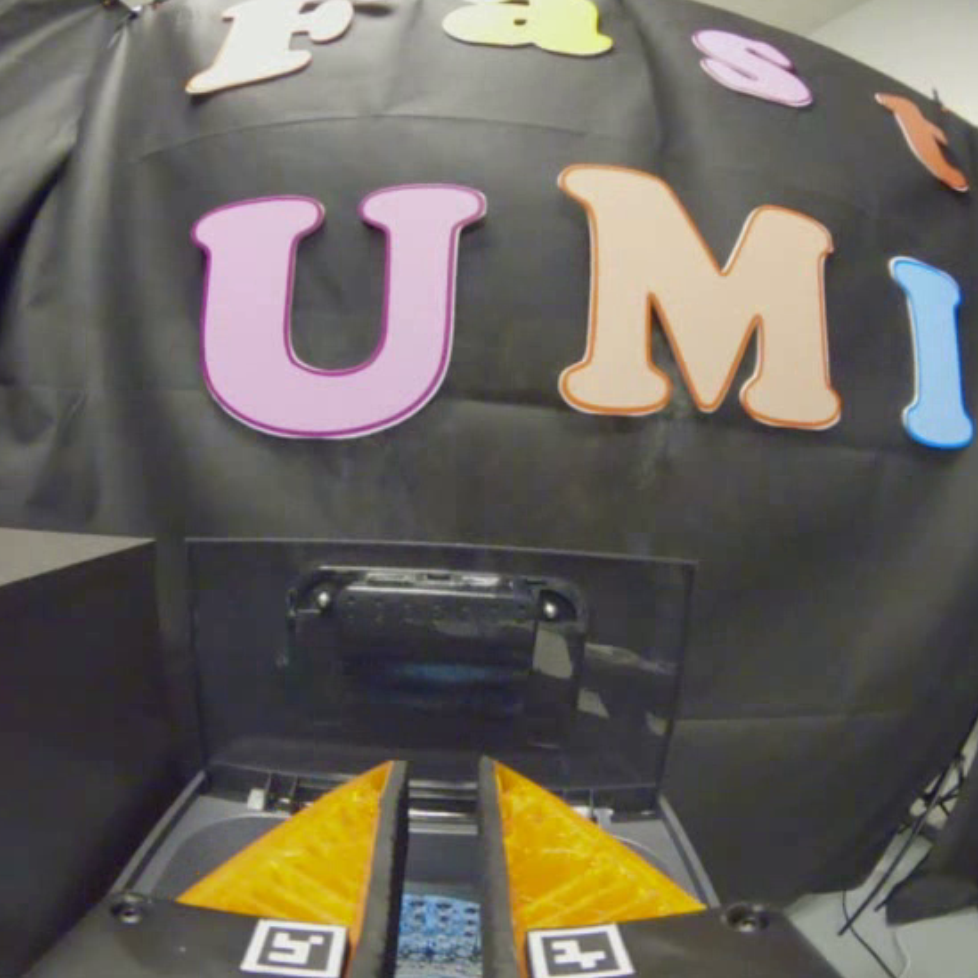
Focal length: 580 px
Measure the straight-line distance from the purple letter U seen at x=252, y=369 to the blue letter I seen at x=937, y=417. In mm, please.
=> 794 mm
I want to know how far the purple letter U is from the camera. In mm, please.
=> 537 mm
